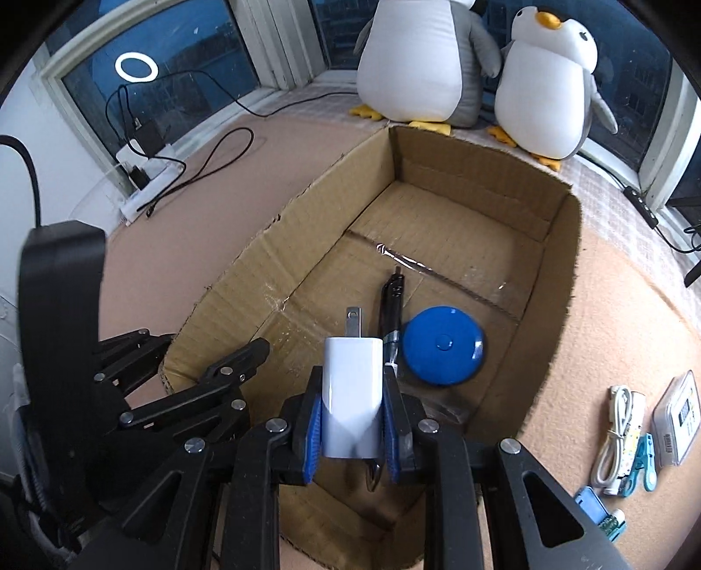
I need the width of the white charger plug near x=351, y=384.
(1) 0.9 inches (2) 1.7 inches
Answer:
1
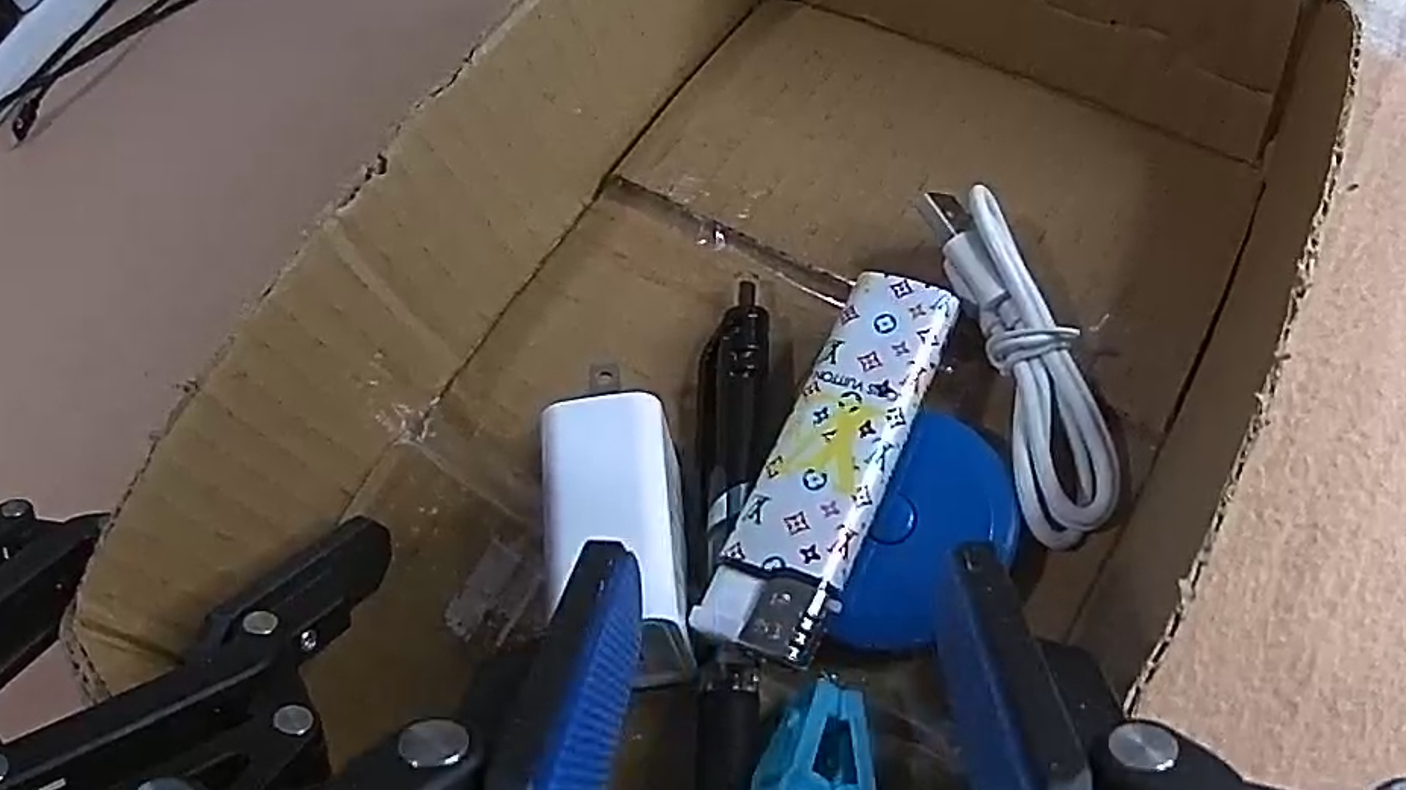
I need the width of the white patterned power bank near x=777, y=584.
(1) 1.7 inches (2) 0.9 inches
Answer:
2
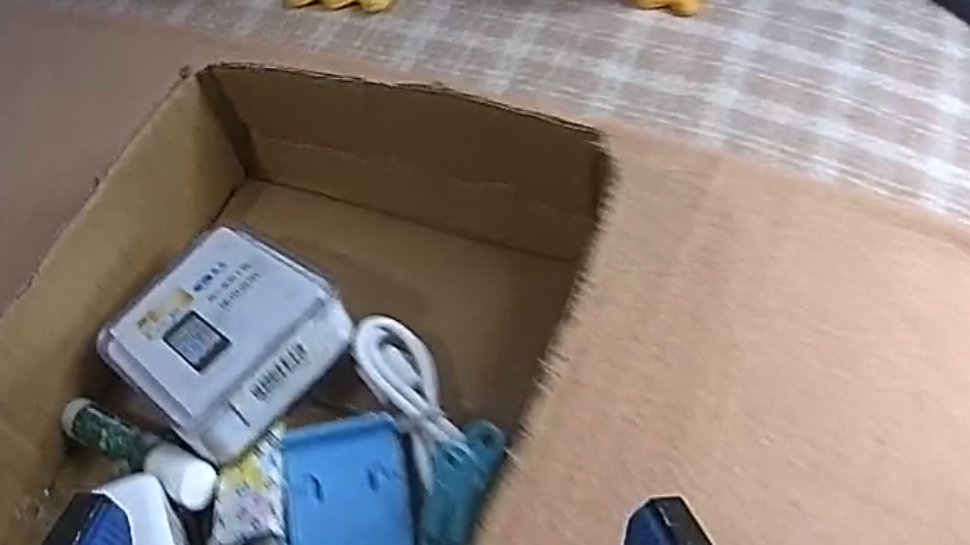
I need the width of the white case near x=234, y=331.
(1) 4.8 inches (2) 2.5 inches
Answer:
2
